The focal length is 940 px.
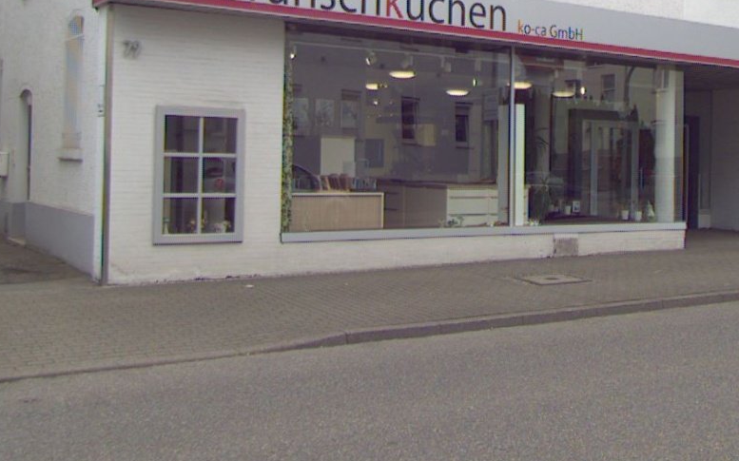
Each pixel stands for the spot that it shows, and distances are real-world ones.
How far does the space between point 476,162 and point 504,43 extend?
19.5 feet

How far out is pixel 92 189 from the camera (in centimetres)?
1044

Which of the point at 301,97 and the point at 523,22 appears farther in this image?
the point at 301,97

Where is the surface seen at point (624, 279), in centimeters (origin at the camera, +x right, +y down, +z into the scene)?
(300, 56, 1102)

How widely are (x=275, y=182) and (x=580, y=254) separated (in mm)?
4518

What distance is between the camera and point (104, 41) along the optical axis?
1008 cm

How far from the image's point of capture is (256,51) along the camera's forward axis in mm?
11028

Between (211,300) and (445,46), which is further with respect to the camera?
(445,46)

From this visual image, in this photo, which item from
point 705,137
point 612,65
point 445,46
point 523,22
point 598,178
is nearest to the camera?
point 523,22

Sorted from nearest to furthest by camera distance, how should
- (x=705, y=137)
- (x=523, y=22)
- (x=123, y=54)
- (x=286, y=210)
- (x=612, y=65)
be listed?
(x=123, y=54) < (x=286, y=210) < (x=523, y=22) < (x=612, y=65) < (x=705, y=137)

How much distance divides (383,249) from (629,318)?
12.5 feet

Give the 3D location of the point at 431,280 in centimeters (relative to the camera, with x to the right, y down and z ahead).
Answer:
(71, 54, 1069)

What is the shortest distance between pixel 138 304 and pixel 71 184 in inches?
117

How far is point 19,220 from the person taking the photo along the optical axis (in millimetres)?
14786

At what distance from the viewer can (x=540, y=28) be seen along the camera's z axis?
12.6 m

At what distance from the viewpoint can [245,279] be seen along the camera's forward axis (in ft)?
34.5

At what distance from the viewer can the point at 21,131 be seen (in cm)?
1473

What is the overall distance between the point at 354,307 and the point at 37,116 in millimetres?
6418

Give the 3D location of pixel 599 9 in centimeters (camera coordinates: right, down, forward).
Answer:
(329, -303, 1310)

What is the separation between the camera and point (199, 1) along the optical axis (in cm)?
1047

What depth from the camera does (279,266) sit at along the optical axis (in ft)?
37.1

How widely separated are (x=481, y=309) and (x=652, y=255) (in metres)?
4.88

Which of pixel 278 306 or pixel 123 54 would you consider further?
pixel 123 54
